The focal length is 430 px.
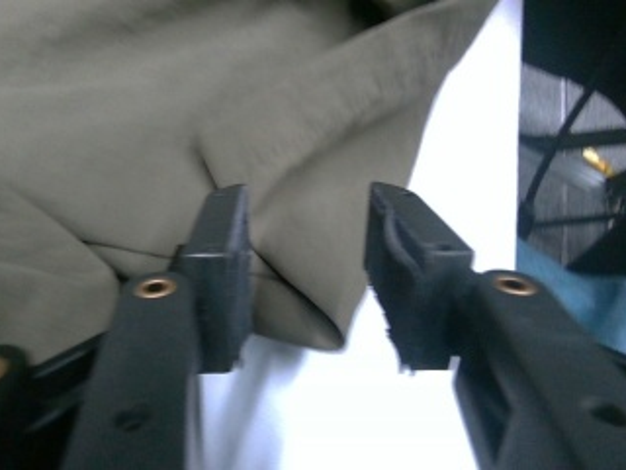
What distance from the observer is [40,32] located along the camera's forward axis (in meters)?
0.15

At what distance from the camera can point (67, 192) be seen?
143 mm

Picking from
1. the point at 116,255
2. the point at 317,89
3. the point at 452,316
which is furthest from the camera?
the point at 317,89

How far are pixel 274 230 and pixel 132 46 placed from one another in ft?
0.32

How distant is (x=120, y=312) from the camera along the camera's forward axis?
0.07 metres

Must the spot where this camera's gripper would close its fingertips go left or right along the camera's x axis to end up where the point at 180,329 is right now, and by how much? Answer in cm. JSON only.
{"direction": "left", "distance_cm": 2.1}

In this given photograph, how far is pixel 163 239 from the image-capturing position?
14.9 cm

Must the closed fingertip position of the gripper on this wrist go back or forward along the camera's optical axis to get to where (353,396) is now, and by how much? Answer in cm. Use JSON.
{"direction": "forward", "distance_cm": 3.5}

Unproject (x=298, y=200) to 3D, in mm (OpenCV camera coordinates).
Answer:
(-6, -14, 169)

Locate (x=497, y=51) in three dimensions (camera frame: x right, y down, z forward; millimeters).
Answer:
(106, -106, 254)

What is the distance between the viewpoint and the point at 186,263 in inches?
3.04

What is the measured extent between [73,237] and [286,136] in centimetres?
8.9

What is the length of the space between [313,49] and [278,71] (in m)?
0.03

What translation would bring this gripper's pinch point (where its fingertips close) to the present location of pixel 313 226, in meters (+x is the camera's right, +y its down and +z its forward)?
(0.000, -0.005, 0.053)

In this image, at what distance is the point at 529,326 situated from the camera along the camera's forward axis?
6.5 cm

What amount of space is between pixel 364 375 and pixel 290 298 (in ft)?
0.12

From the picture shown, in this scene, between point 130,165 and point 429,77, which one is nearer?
point 130,165

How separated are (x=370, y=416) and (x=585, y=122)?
113.0 centimetres

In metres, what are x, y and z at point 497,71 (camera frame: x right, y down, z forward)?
(0.103, -0.092, 0.246)

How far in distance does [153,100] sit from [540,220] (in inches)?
36.15

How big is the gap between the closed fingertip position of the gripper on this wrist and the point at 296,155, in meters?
0.07

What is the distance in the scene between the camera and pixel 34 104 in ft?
0.49

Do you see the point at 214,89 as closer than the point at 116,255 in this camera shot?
No

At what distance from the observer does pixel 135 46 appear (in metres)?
0.17

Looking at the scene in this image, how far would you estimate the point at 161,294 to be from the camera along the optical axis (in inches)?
2.82

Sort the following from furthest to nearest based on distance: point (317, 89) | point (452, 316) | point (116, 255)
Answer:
point (317, 89), point (116, 255), point (452, 316)
